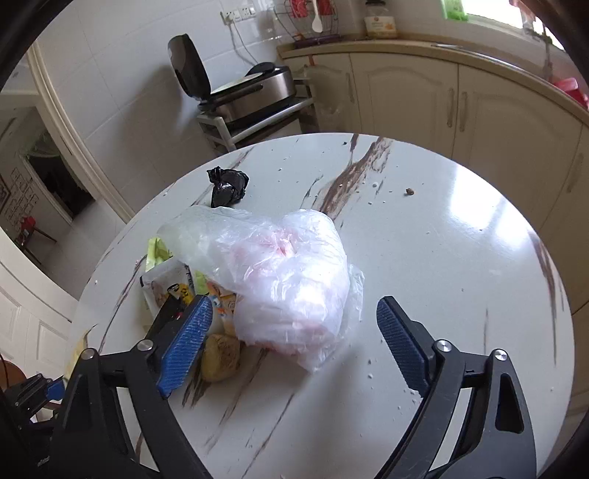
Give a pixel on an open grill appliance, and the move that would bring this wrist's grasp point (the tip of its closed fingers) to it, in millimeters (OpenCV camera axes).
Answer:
(243, 95), offset (-166, -514, 514)

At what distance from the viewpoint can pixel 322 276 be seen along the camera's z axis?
0.111m

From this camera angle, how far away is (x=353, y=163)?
22.4 centimetres

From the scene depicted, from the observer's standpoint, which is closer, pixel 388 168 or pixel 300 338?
pixel 300 338

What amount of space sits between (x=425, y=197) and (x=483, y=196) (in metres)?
0.062

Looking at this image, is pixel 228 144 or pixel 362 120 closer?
pixel 228 144

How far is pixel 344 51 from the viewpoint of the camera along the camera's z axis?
626 mm

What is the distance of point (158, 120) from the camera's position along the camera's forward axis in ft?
2.371

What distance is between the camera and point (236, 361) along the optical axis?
0.383 ft

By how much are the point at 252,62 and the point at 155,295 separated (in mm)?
1089

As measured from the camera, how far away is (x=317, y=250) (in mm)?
124

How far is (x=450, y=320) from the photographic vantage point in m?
0.106

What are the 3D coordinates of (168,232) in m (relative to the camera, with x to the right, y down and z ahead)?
(-0.078, -0.003, 0.129)

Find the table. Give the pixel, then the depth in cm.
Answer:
(460,258), 12.7 cm

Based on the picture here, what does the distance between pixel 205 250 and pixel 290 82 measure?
85.1cm

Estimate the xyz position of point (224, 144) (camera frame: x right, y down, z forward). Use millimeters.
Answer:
(-245, -337, 741)

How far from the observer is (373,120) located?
30.67 inches

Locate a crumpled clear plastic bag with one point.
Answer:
(287, 280)

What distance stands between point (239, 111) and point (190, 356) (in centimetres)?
78.3

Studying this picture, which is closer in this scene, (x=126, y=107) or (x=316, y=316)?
(x=316, y=316)
